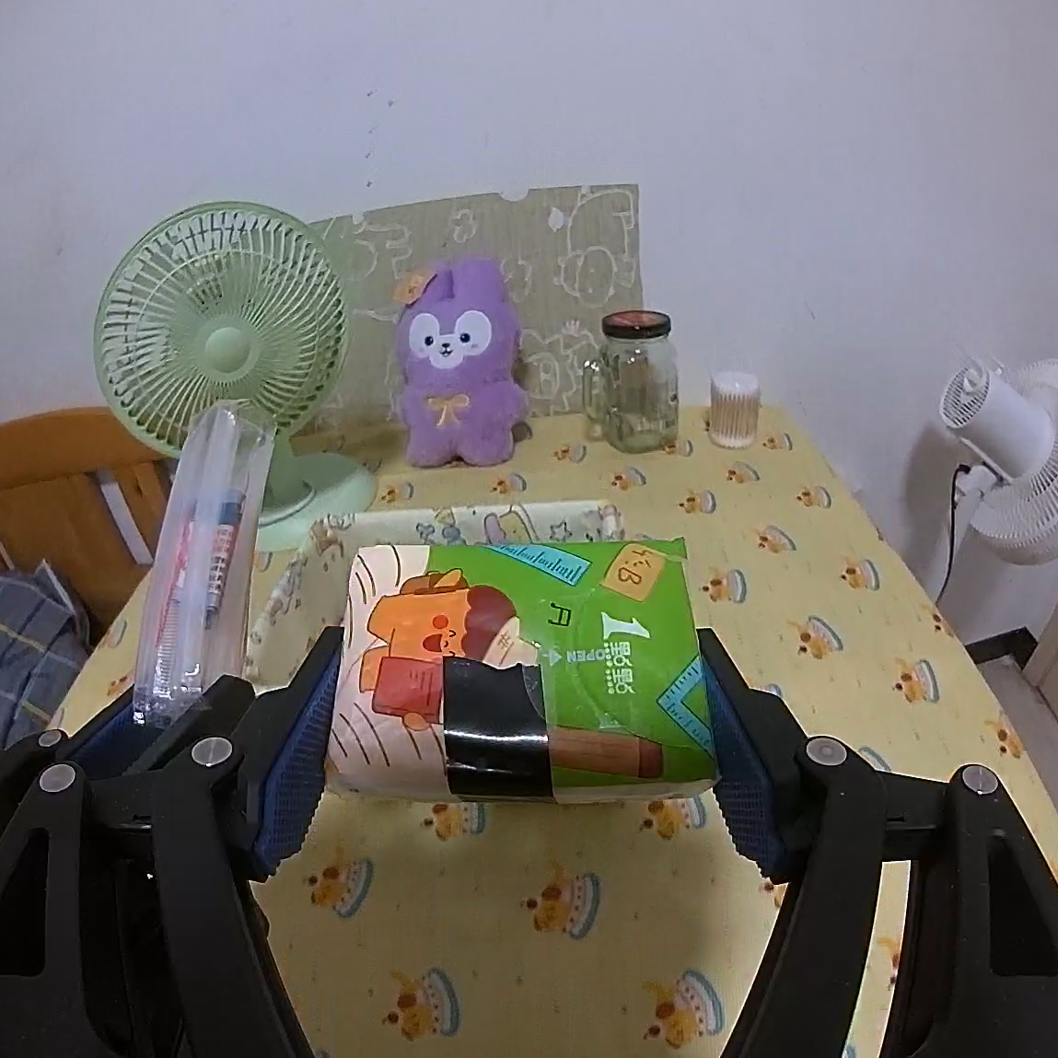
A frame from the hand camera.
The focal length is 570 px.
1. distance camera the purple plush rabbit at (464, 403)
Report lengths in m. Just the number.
0.579
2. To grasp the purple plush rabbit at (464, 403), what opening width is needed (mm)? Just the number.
120
